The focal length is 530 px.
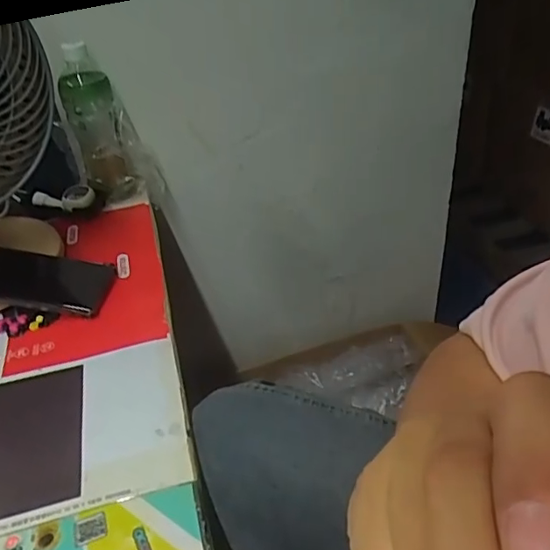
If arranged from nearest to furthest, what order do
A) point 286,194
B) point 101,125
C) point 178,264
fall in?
point 101,125, point 286,194, point 178,264

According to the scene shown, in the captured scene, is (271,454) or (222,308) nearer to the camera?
(271,454)

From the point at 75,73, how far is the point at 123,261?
23.8cm

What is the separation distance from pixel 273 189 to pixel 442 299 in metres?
0.648

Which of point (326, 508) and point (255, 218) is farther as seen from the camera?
point (255, 218)

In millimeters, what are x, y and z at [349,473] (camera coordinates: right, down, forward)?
(57, 152, 409)

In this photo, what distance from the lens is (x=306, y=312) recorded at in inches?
43.44

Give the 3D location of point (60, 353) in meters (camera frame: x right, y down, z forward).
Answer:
(-0.208, 0.076, 0.519)

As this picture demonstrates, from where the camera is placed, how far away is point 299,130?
60.3 centimetres

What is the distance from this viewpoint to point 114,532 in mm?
375

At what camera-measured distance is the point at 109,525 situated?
37.9 centimetres

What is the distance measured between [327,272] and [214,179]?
32.1 cm

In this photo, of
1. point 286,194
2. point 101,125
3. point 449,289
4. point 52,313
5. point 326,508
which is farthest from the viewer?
point 449,289

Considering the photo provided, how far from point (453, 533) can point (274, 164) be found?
0.612m

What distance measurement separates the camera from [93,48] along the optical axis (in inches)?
25.97

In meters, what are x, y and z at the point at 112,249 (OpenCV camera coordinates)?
(-0.206, -0.033, 0.678)

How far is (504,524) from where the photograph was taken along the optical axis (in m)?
0.113

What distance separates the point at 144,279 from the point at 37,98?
23.2 cm

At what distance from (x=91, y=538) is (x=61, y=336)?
0.219 metres

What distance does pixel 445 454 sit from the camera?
0.128 metres

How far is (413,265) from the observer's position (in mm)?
1070

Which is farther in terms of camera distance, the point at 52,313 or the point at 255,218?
the point at 255,218

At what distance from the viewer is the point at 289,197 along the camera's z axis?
786mm
